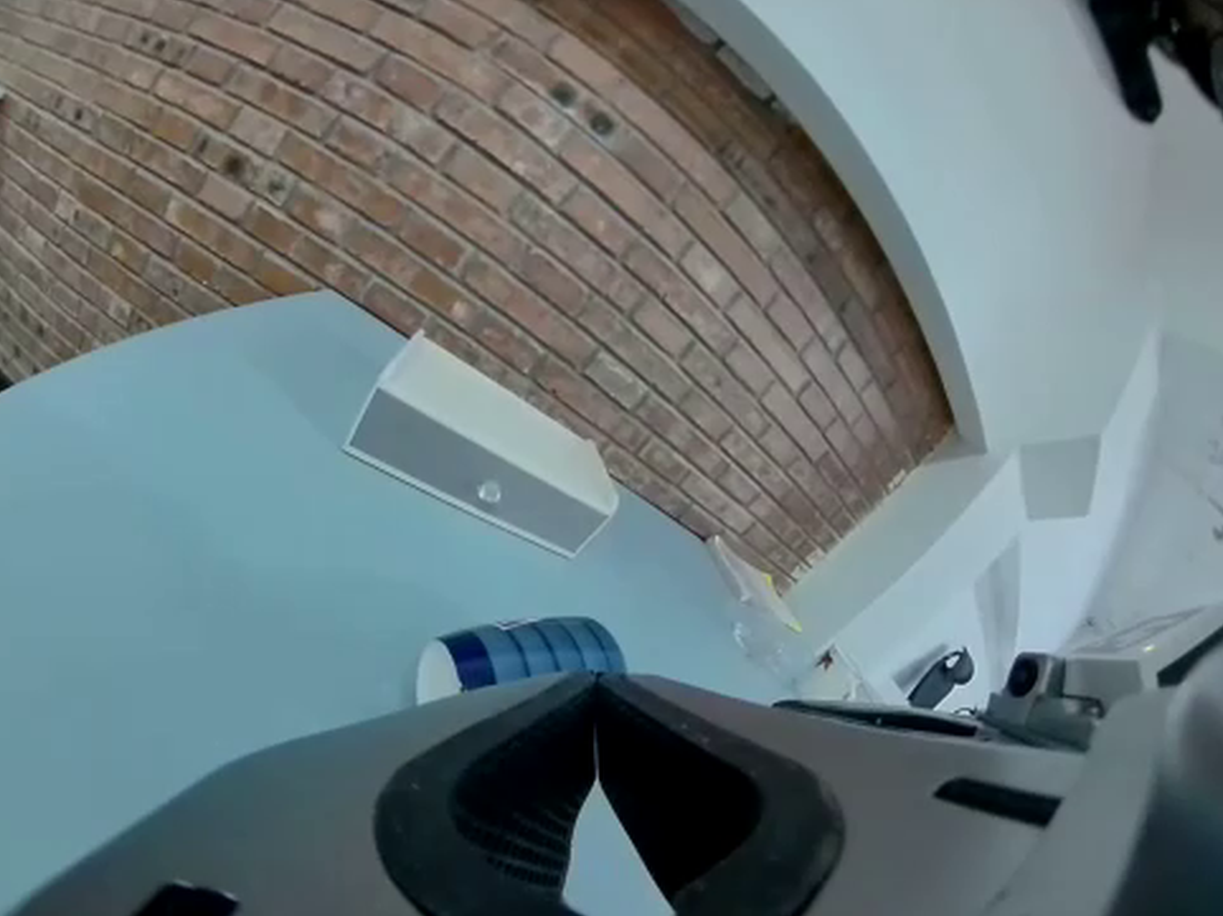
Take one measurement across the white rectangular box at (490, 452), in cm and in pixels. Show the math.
Actual size ≈ 23.0 cm
Edges: (376, 389), (607, 517)
Apparent size = sqrt((607 - 376)^2 + (517 - 389)^2) = 264 px
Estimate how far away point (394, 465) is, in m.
0.294
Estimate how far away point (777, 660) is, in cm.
55.0
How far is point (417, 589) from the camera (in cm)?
23.7
